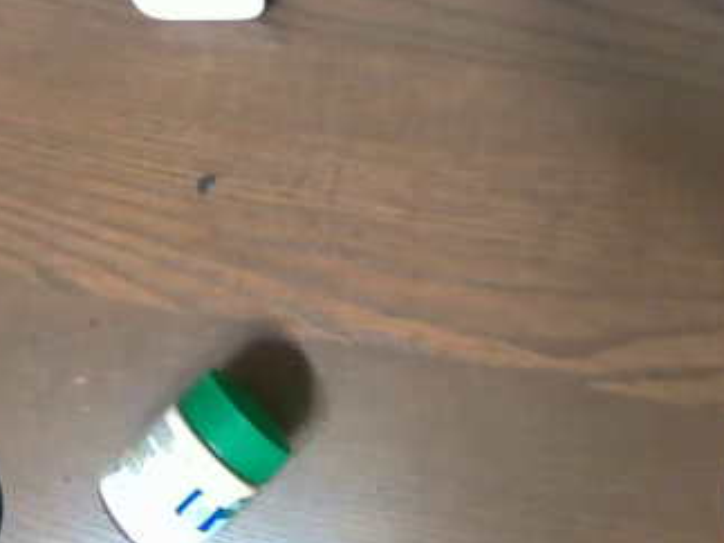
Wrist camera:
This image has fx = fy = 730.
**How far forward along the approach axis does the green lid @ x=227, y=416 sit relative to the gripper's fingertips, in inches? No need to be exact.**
9 in.

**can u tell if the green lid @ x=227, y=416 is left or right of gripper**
Left, that's it.

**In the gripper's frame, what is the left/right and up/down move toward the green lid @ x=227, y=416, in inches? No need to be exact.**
It's 3 in left and 7 in down.

